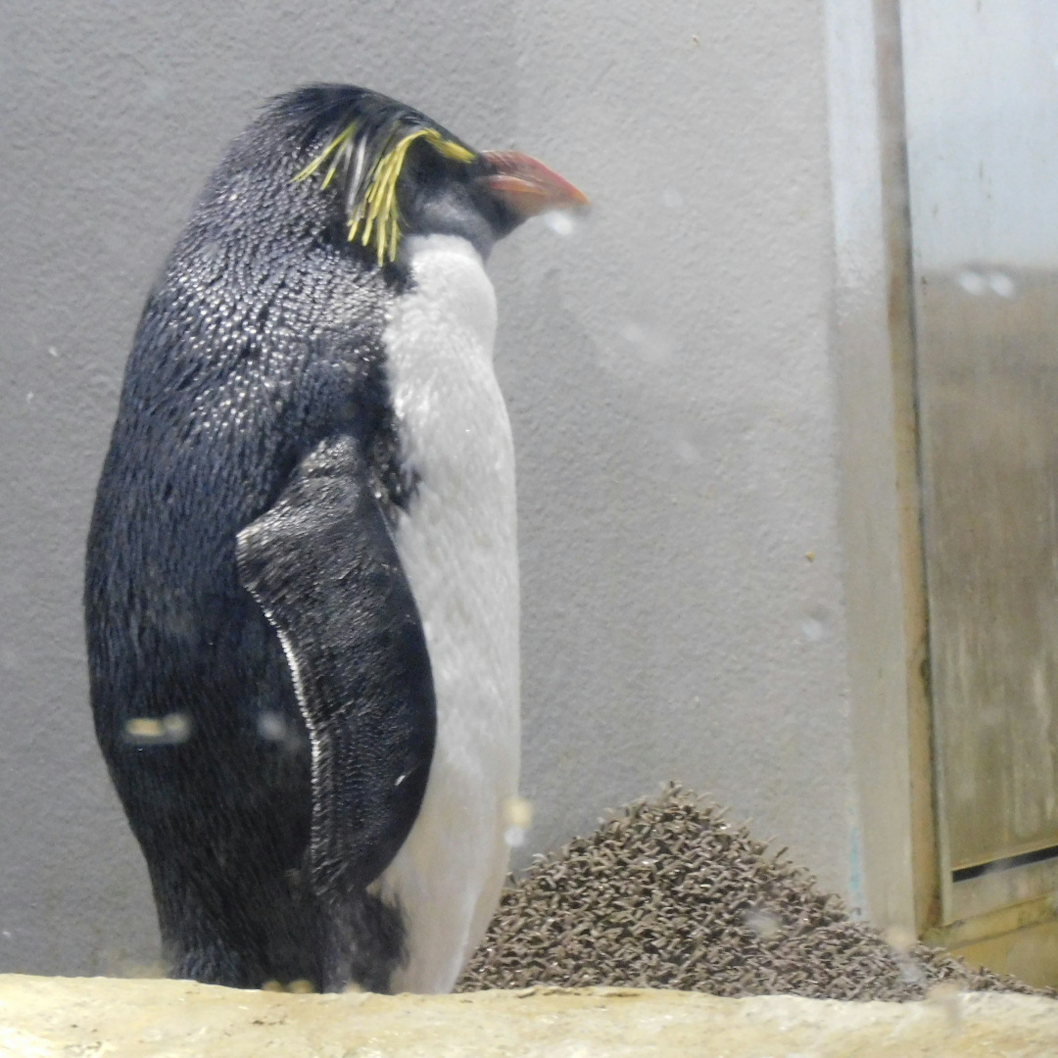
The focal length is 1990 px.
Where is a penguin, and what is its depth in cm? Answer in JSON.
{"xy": [317, 557], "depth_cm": 91.9}
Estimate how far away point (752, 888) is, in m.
1.22
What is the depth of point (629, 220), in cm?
133.2
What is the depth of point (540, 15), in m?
1.32
